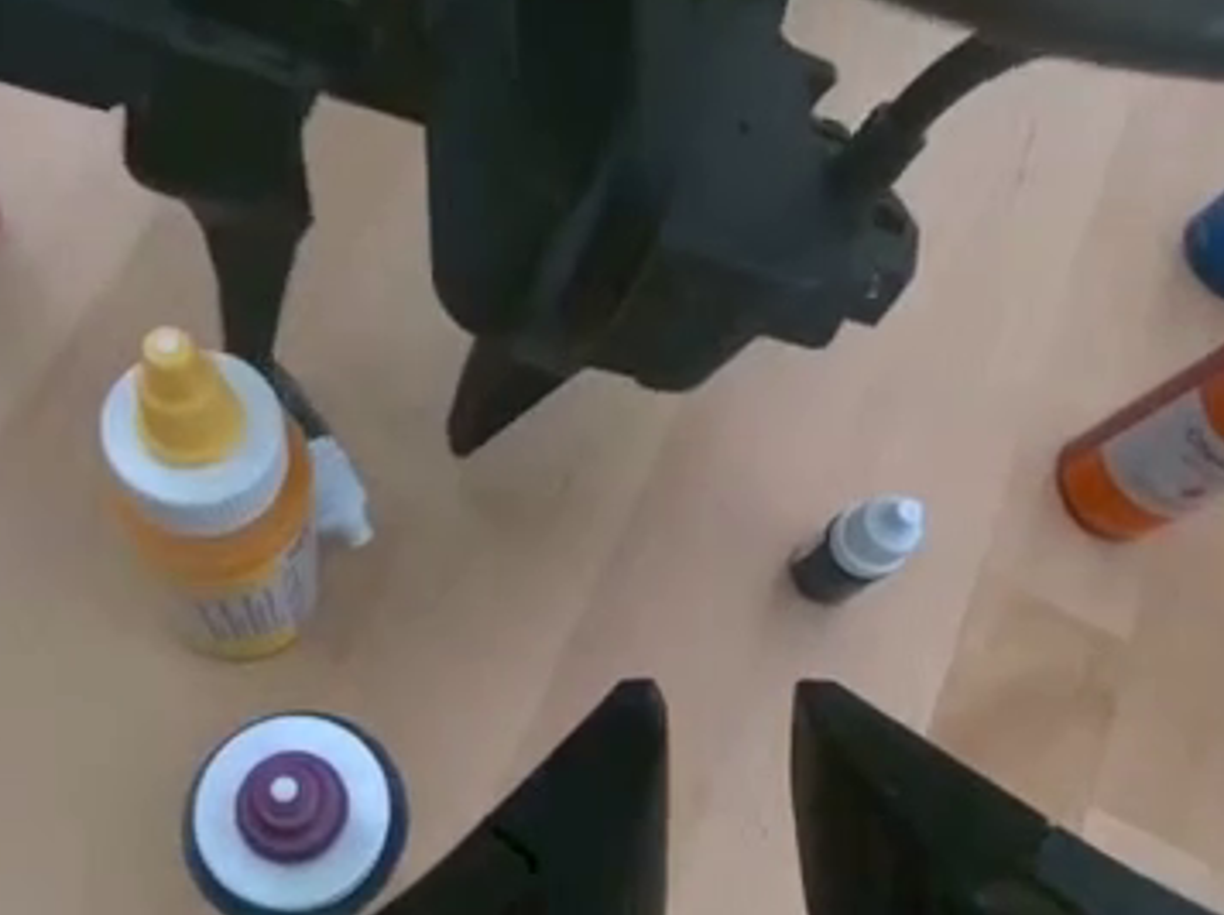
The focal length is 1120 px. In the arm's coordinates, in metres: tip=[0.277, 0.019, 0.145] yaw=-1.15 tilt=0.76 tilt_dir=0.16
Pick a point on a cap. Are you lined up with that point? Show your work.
Cap: pixel (197, 443)
Going straight down, the gripper lands at: (481, 877)
Gap right in the picture ~ -0.059 m
Gap up in the picture ~ 0.051 m
Picture right, in the arm's axes = (cos(yaw), sin(yaw)) = (cos(-1.15), sin(-1.15)) = (0.408, -0.913)
Picture up, in the arm's axes = (-sin(yaw), cos(yaw)) = (0.913, 0.408)
Move = gap right * picture right + gap up * picture up = -0.059 * (0.408, -0.913) + 0.051 * (0.913, 0.408) = (0.022, 0.075) m
Target = tip + move = (0.277, 0.019) + (0.022, 0.075) = (0.299, 0.094) m
Distance to move = sqrt(0.022**2 + 0.075**2) = 0.078 m
Lined up (within 0.02 m)? 0.078 >= 0.02, so no
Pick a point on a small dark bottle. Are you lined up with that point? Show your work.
Small dark bottle: pixel (865, 543)
Going straight down, the gripper lands at: (481, 877)
Gap right in the picture ~ 0.080 m
Gap up in the picture ~ 0.074 m
Picture right, in the arm's axes = (cos(yaw), sin(yaw)) = (cos(-1.15), sin(-1.15)) = (0.408, -0.913)
Picture up, in the arm's axes = (-sin(yaw), cos(yaw)) = (0.913, 0.408)
Move = gap right * picture right + gap up * picture up = 0.080 * (0.408, -0.913) + 0.074 * (0.913, 0.408) = (0.100, -0.043) m
Target = tip + move = (0.277, 0.019) + (0.100, -0.043) = (0.377, -0.024) m
Distance to move = sqrt(0.100**2 + (-0.043)**2) = 0.109 m
Lined up (within 0.02 m)? 0.109 >= 0.02, so no
